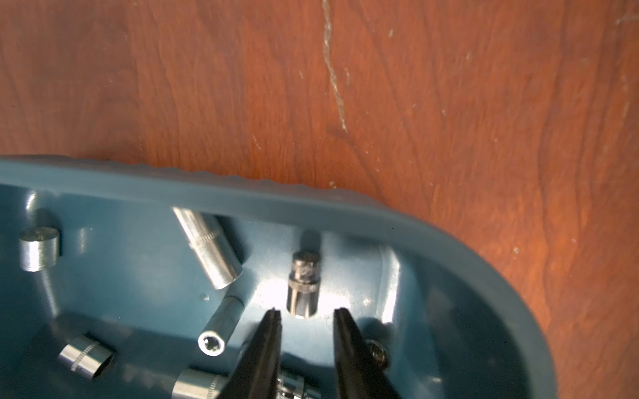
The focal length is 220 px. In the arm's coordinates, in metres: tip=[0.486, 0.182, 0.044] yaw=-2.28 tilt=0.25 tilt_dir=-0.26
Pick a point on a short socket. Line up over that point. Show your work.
Short socket: at (303, 297)
Where the gripper would land: (317, 293)
Offset right in the picture ~ -0.007 m
Offset up in the picture ~ -0.001 m
Picture right, in the arm's axes = (cos(yaw), sin(yaw)) = (cos(-2.28), sin(-2.28)) = (-0.651, -0.759)
Picture up, in the arm's axes = (-sin(yaw), cos(yaw)) = (0.759, -0.651)
Move = offset right * picture right + offset up * picture up = -0.007 * (-0.651, -0.759) + (-0.001) * (0.759, -0.651) = (0.004, 0.006) m
New position = tip + move = (0.486, 0.182) + (0.004, 0.006) = (0.490, 0.188) m
Distance to move = sqrt(0.004**2 + 0.006**2) = 0.007 m
Already lined up (within 0.02 m)? 0.007 < 0.02, so yes
